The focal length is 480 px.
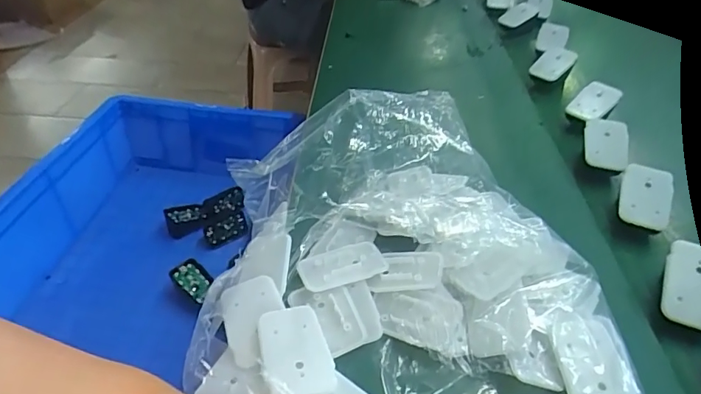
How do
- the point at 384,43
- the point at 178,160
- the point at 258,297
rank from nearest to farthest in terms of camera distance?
the point at 258,297, the point at 384,43, the point at 178,160

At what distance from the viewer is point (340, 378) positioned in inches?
12.48

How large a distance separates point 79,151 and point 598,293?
27.77 inches

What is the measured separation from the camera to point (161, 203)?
0.774 metres

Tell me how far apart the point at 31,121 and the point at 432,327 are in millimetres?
1699

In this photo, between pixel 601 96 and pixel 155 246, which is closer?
pixel 601 96

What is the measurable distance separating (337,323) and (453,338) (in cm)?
8.3

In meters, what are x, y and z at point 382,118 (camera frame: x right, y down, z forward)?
(0.029, -0.069, 0.426)

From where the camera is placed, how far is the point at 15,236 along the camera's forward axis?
622 millimetres

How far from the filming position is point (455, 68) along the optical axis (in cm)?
63.3

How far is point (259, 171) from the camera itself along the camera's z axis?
1.486ft

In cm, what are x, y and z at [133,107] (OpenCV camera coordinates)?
(-35.7, -14.8, 79.1)

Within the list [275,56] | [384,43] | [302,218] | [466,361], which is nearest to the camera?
[466,361]

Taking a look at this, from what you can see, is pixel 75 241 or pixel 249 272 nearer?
pixel 249 272

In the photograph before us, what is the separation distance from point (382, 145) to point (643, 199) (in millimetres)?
242

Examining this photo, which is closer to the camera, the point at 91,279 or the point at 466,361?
the point at 466,361

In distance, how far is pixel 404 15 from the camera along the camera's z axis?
802 mm

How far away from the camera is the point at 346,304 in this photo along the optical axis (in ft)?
1.192

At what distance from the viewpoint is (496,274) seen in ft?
1.181

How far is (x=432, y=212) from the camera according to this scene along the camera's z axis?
0.401 metres

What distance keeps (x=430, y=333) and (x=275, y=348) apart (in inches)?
4.29

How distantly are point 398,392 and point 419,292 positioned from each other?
0.075 meters

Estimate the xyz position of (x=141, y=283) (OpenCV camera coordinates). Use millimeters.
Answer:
(-292, 120, 671)
